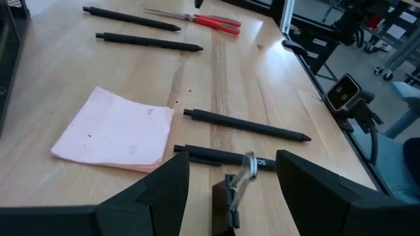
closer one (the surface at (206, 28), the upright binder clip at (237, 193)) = the upright binder clip at (237, 193)
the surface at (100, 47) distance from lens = 25.9 centimeters
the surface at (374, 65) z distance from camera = 365.4 centimeters
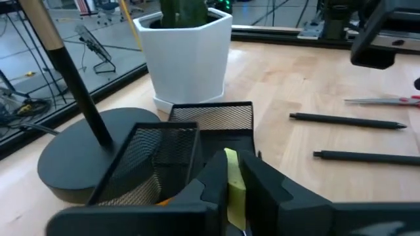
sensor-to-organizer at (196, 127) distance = 16.0 centimeters
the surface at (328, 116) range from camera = 30.4 centimeters
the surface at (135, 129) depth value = 16.1 centimeters
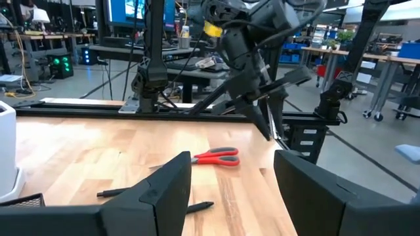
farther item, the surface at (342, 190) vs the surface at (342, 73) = the surface at (342, 73)
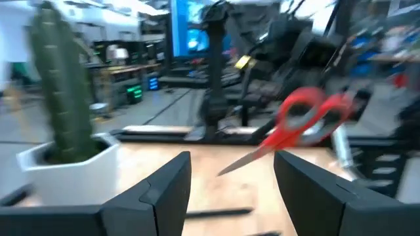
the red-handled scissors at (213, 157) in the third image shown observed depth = 45.3 centimeters
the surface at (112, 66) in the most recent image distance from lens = 452.4 centimeters
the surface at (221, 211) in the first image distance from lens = 12.6 centimeters
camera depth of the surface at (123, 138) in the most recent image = 73.7 centimeters
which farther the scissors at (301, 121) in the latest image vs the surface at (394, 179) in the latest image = the surface at (394, 179) in the latest image
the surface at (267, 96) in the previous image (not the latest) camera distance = 35.9 centimeters
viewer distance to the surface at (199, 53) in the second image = 27.2 centimeters
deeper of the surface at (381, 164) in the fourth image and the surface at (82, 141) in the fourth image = the surface at (381, 164) in the fourth image
